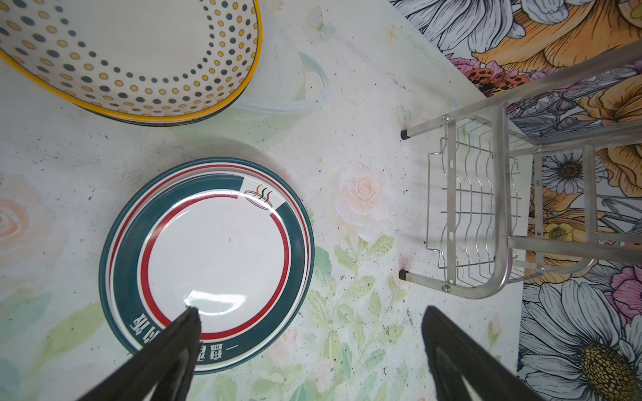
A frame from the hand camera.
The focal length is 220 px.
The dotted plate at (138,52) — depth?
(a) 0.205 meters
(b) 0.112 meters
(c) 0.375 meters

a

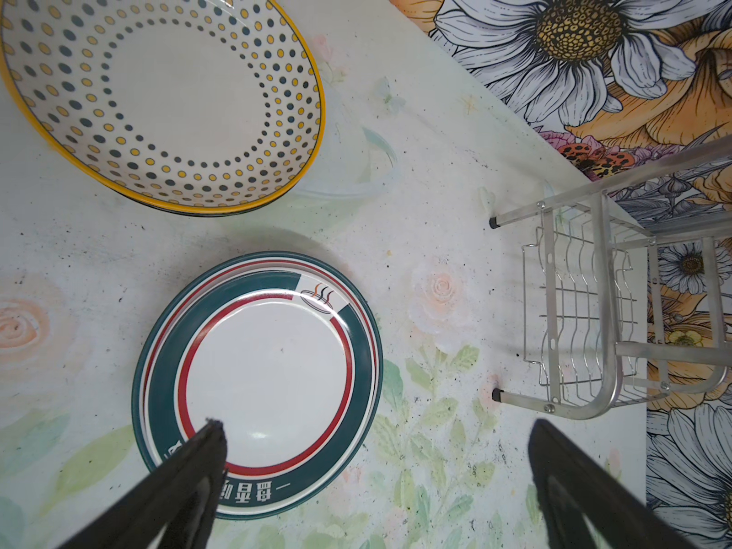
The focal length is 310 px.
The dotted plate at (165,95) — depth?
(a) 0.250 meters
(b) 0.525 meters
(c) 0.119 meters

a

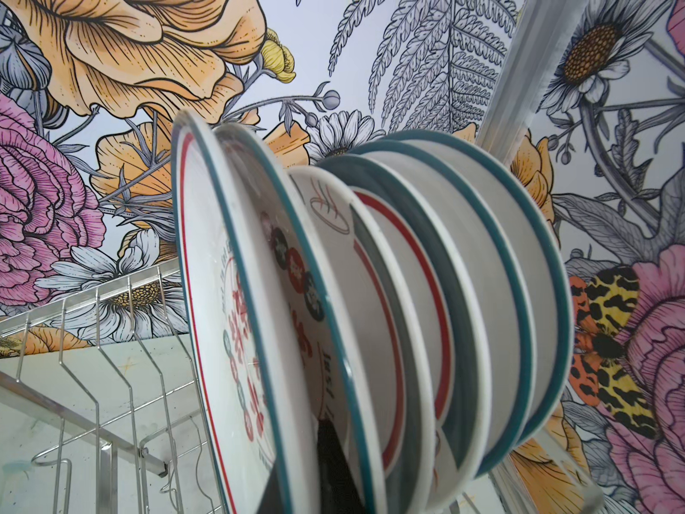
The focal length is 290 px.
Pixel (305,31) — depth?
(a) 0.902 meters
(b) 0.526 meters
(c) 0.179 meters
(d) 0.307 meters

d

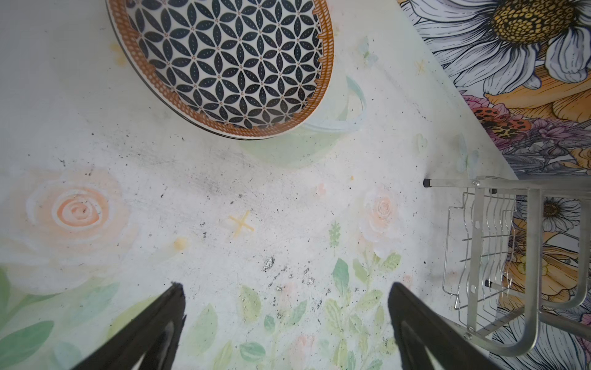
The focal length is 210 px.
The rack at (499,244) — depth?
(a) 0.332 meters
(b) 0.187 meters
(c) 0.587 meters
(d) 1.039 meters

c

